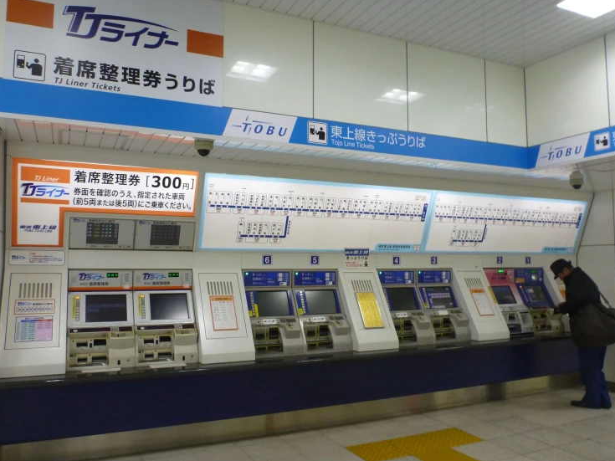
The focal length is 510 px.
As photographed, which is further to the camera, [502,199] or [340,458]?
[502,199]

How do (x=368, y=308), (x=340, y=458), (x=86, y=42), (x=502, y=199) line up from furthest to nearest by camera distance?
1. (x=502, y=199)
2. (x=368, y=308)
3. (x=340, y=458)
4. (x=86, y=42)

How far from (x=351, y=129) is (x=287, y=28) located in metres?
0.92

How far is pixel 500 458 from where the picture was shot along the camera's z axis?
3900 mm

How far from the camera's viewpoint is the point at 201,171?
4.40 m

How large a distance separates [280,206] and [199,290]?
1.09m

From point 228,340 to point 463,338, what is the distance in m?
2.54

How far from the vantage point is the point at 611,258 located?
20.5 ft

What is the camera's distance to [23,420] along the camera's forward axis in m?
3.39

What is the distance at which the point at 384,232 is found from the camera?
5344 millimetres

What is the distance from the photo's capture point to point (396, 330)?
5138 millimetres

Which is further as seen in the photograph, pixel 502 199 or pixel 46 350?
pixel 502 199

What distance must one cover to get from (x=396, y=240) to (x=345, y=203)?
30.3 inches

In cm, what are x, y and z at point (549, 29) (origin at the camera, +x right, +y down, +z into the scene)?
(207, -172, 435)

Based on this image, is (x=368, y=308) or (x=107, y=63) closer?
(x=107, y=63)

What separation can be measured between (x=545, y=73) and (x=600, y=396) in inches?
129

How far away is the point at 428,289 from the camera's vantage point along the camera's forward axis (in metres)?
5.59

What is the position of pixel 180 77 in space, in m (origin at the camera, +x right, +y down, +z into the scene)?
(-0.88, -1.06, 3.54)

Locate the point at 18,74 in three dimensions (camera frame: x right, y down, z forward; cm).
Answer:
(-174, -94, 307)

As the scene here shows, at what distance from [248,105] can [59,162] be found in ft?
5.14

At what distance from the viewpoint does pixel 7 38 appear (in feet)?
10.0

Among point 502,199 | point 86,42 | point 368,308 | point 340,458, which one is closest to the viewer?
point 86,42

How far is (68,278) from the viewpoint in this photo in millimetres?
4063
